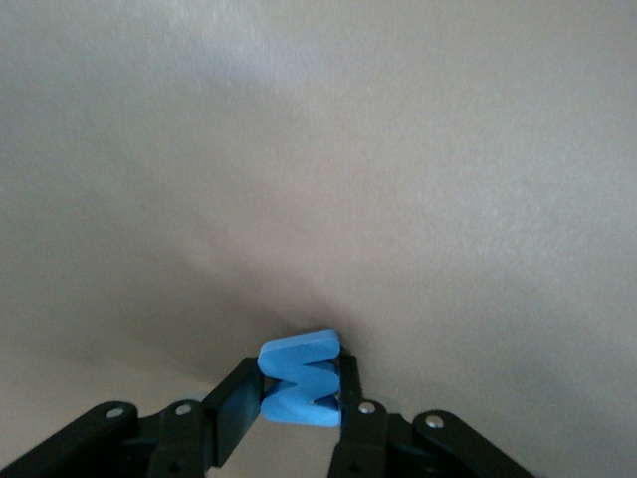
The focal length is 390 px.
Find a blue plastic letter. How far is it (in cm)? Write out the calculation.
Pixel: (302, 400)
Edges: (299, 335), (299, 423)
Size in pixels = 423 − 335 = 88 px
Real size ≈ 3.4 cm
Depth = focal length × real size / size in pixels = 390 × 3.4 / 88 = 15.1 cm
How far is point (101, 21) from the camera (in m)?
0.133
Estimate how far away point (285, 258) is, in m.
0.149
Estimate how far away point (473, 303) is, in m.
0.151
